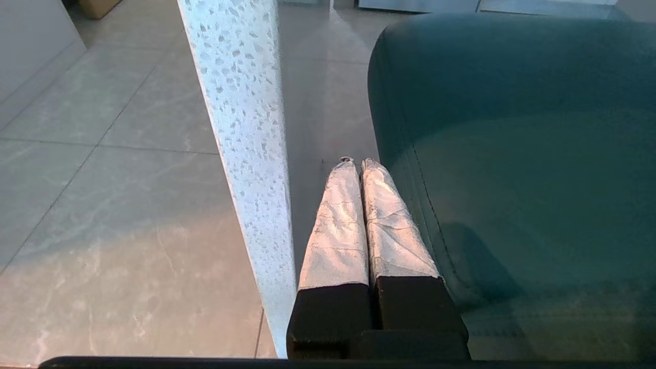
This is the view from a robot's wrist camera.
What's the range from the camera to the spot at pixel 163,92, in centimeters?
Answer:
Somewhere near 126.0 centimeters.
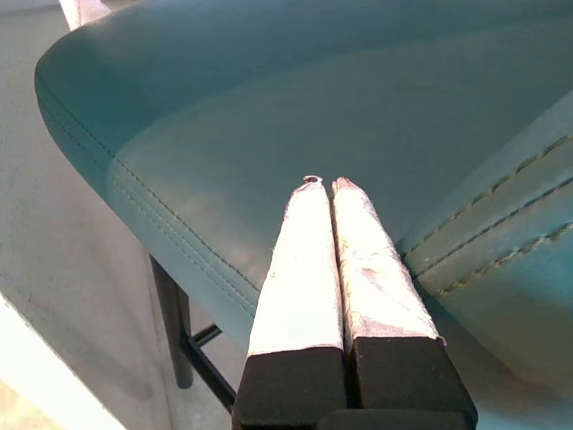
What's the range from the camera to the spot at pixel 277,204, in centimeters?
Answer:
Somewhere near 19.2 centimeters.
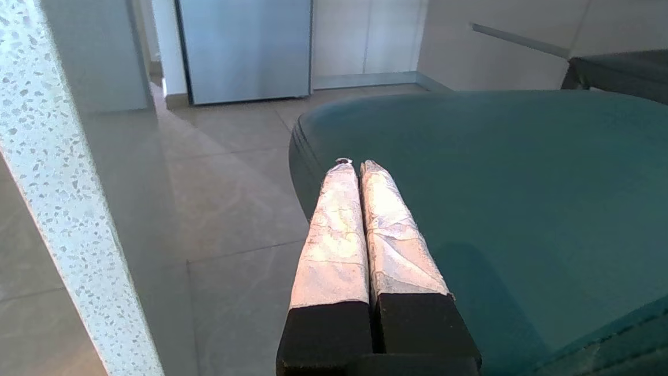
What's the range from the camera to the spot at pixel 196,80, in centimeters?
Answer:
Somewhere near 185.5 centimeters.
